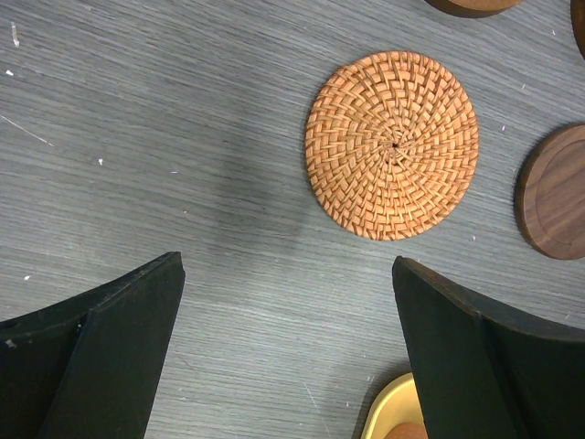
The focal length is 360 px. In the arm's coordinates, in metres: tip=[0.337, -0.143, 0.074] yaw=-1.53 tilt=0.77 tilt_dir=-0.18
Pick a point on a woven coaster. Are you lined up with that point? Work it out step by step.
Woven coaster: pixel (393, 133)
Going straight down, the gripper lands at: (267, 237)
Offset right in the image ≈ 0.070 m
Offset up in the image ≈ 0.059 m
Image right, in the arm's axes = (cos(yaw), sin(yaw)) = (cos(-1.53), sin(-1.53)) = (0.041, -0.999)
Image up, in the arm's axes = (-sin(yaw), cos(yaw)) = (0.999, 0.041)
Move = offset right × image right + offset up × image up = 0.070 × (0.041, -0.999) + 0.059 × (0.999, 0.041) = (0.062, -0.068) m
New position = tip + move = (0.337, -0.143) + (0.062, -0.068) = (0.399, -0.211) m
Length of the move = √(0.062² + (-0.068)²) = 0.092 m
Lined up (within 0.02 m)? 0.092 ≥ 0.02, so no
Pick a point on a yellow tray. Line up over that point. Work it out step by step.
Yellow tray: pixel (397, 406)
Going straight down, the gripper lands at: (267, 237)
Offset right in the image ≈ 0.084 m
Offset up in the image ≈ -0.113 m
Image right, in the arm's axes = (cos(yaw), sin(yaw)) = (cos(-1.53), sin(-1.53)) = (0.041, -0.999)
Image up, in the arm's axes = (-sin(yaw), cos(yaw)) = (0.999, 0.041)
Move = offset right × image right + offset up × image up = 0.084 × (0.041, -0.999) + (-0.113) × (0.999, 0.041) = (-0.109, -0.089) m
New position = tip + move = (0.337, -0.143) + (-0.109, -0.089) = (0.228, -0.232) m
Length of the move = √((-0.109)² + (-0.089)²) = 0.141 m
Lined up already (within 0.02 m)? 0.141 ≥ 0.02, so no
